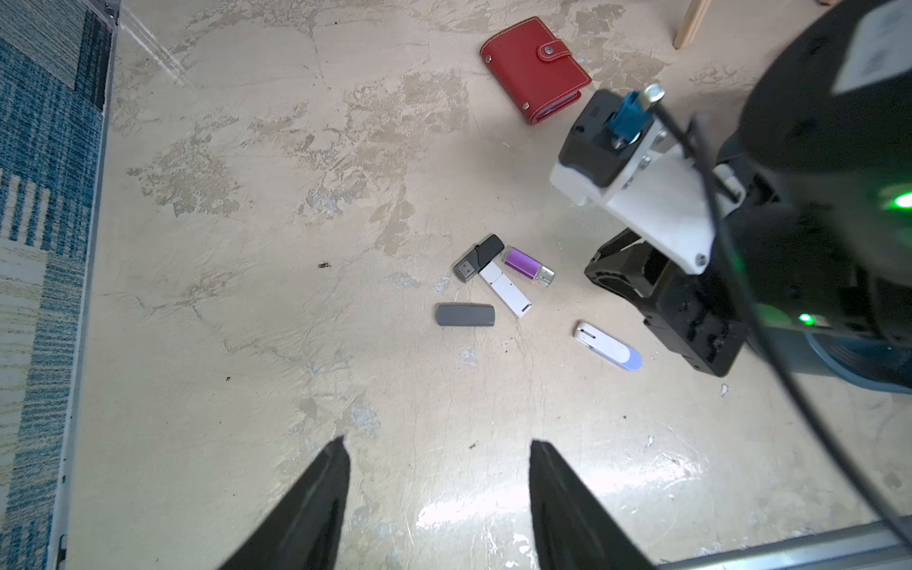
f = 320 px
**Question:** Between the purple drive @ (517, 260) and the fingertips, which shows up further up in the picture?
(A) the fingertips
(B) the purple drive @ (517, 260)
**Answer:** (B)

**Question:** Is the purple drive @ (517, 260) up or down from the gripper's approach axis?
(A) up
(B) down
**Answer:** (B)

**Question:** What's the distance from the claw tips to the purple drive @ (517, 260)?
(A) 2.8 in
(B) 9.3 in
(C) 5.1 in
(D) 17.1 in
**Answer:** (B)

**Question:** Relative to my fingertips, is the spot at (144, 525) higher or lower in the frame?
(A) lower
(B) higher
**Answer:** (A)

